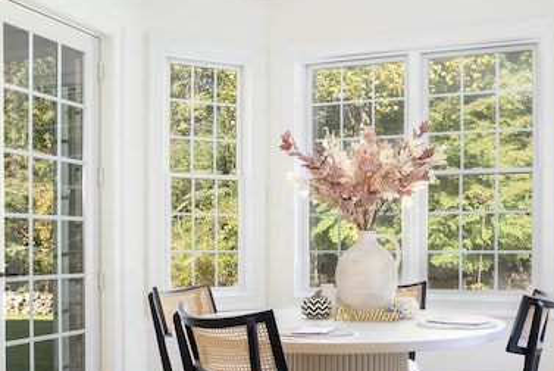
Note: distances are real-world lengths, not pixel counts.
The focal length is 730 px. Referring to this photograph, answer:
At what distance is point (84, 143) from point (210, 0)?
55.4 inches

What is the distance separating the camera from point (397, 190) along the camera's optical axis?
3225mm

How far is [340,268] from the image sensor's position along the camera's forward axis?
132 inches

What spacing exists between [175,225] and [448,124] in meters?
1.97

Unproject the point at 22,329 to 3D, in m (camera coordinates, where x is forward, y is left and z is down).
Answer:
(4.01, 1.34, 0.76)

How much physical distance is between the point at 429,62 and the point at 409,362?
230 centimetres

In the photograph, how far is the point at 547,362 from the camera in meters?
4.35

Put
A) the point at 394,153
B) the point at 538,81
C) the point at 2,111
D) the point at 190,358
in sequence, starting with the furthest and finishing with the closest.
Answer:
the point at 538,81 > the point at 2,111 > the point at 394,153 > the point at 190,358

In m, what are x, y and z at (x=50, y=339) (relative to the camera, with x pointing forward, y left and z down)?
(4.20, 1.26, 0.86)

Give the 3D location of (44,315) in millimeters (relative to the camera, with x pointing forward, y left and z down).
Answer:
(4175, 1281, 723)

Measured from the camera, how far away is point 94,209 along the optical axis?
181 inches

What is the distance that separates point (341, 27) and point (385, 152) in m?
2.14

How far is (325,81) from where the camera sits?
17.3 ft

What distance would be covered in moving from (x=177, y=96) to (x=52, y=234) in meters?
1.39

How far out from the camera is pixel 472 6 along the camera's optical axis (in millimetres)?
4710

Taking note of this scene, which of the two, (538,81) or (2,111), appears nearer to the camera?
(2,111)

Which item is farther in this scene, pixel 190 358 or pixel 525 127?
pixel 525 127

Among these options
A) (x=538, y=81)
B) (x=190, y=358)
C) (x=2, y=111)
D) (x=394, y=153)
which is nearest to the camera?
(x=190, y=358)

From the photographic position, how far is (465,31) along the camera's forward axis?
15.4 ft

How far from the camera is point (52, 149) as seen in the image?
431cm

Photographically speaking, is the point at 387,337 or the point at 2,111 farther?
the point at 2,111

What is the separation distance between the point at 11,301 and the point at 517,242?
9.88 ft

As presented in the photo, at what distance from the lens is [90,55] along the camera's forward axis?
4.61 m
